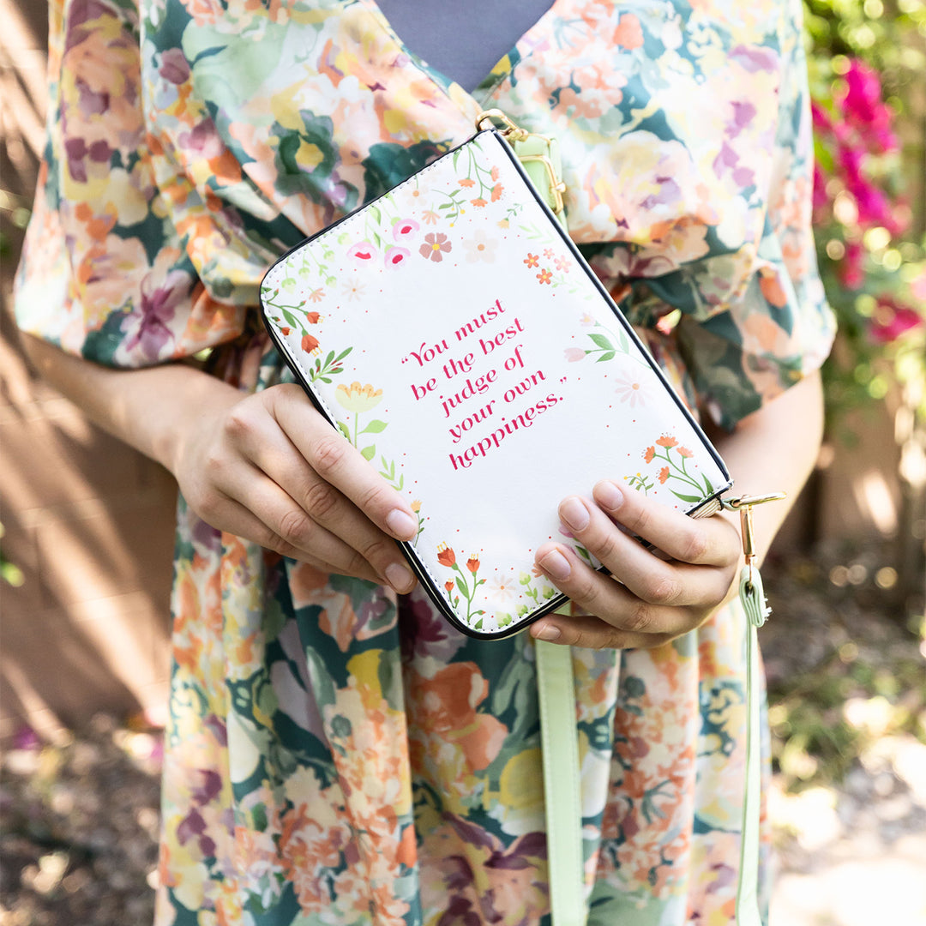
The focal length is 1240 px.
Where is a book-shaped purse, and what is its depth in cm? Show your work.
Location: (483, 378)
Edge pixels: (375, 200), (598, 563)
Span in pixels = √((598 - 375)² + (563 - 200)²) = 426 px
Real span ≈ 19.5 cm
Depth = focal length · real span / span in pixels = 1240 · 19.5 / 426 = 56.8 cm
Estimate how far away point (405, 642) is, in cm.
68.3
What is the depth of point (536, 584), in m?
0.568
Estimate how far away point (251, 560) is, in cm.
67.0
